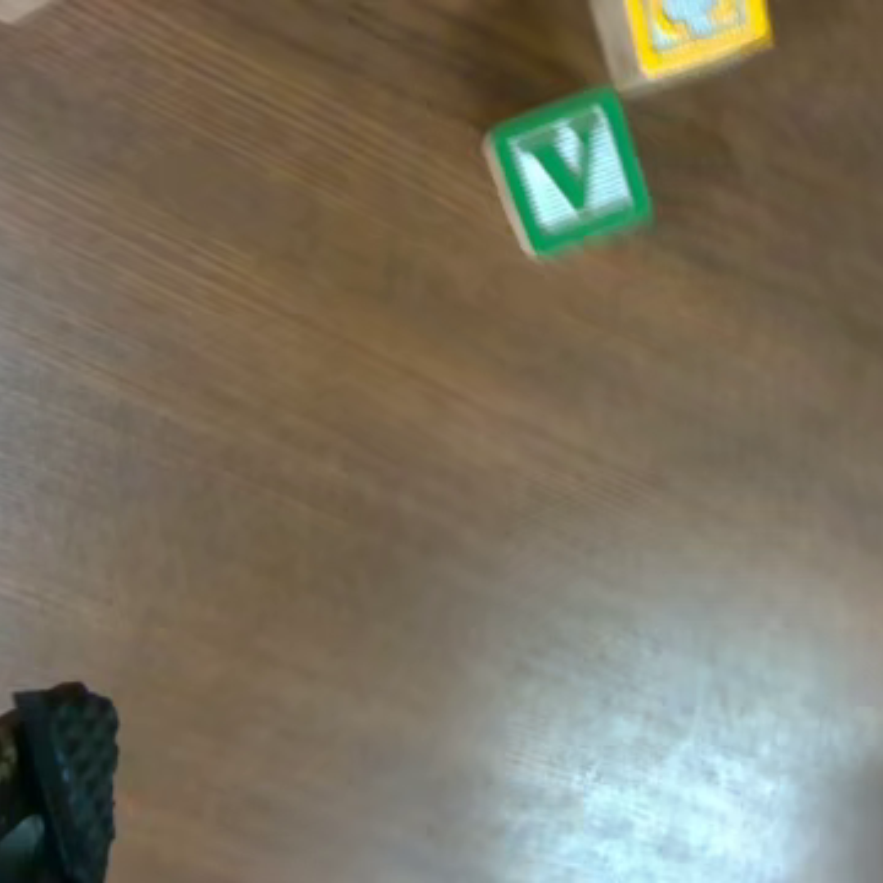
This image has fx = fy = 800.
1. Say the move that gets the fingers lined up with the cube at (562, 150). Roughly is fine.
Right: 1 cm; up: 5 cm.
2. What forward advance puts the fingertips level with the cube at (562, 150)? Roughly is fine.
12 cm.
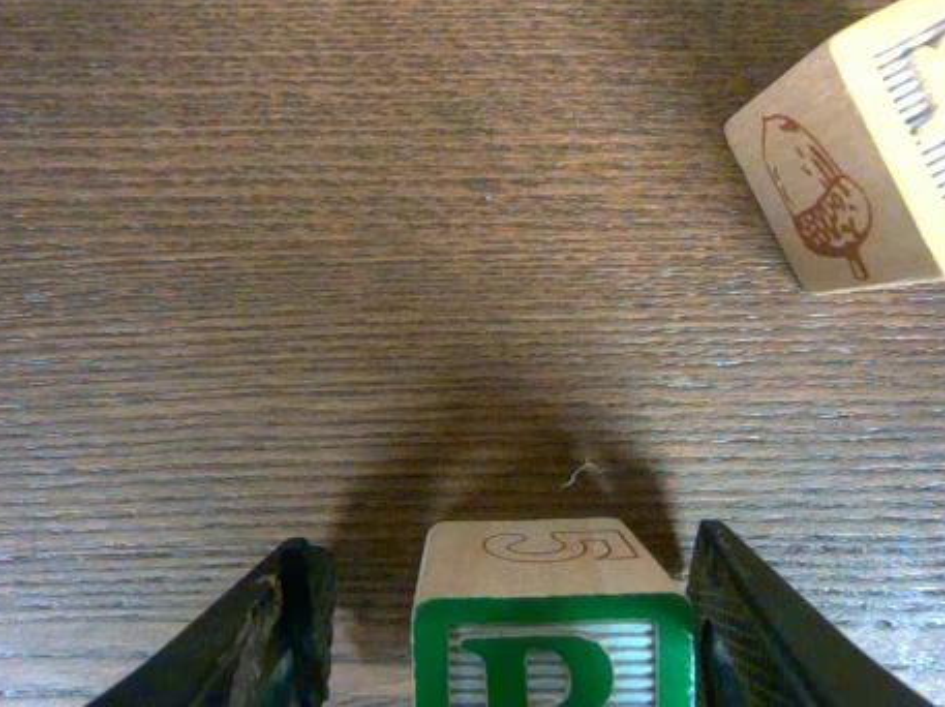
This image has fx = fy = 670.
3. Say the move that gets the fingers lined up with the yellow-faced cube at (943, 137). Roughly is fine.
Right: 5 cm; up: 6 cm.
